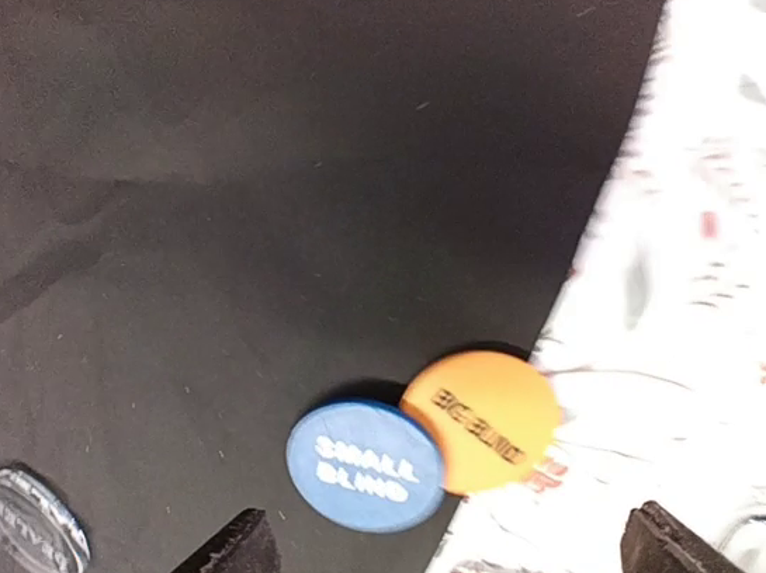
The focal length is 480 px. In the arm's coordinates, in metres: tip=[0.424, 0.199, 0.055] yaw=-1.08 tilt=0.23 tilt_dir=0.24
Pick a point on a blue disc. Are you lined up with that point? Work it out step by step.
Blue disc: pixel (364, 465)
Where the gripper would land: (440, 441)
Error right in the image ≈ -0.023 m
Error up in the image ≈ -0.008 m
Image right, in the arm's axes = (cos(yaw), sin(yaw)) = (cos(-1.08), sin(-1.08)) = (0.471, -0.882)
Image up, in the arm's axes = (-sin(yaw), cos(yaw)) = (0.882, 0.471)
Move = error right · image right + error up · image up = -0.023 · (0.471, -0.882) + (-0.008) · (0.882, 0.471) = (-0.018, 0.017) m
New position = tip + move = (0.424, 0.199) + (-0.018, 0.017) = (0.406, 0.216) m
Distance to move = √((-0.018)² + 0.017²) = 0.025 m
Lined up (within 0.02 m)? 0.025 ≥ 0.02, so no
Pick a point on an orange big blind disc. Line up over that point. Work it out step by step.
Orange big blind disc: pixel (489, 409)
Where the gripper would land: (440, 441)
Error right in the image ≈ 0.015 m
Error up in the image ≈ 0.009 m
Image right, in the arm's axes = (cos(yaw), sin(yaw)) = (cos(-1.08), sin(-1.08)) = (0.471, -0.882)
Image up, in the arm's axes = (-sin(yaw), cos(yaw)) = (0.882, 0.471)
Move = error right · image right + error up · image up = 0.015 · (0.471, -0.882) + 0.009 · (0.882, 0.471) = (0.015, -0.009) m
New position = tip + move = (0.424, 0.199) + (0.015, -0.009) = (0.439, 0.190) m
Distance to move = √(0.015² + (-0.009)²) = 0.017 m
Lined up already (within 0.02 m)? 0.017 < 0.02, so yes
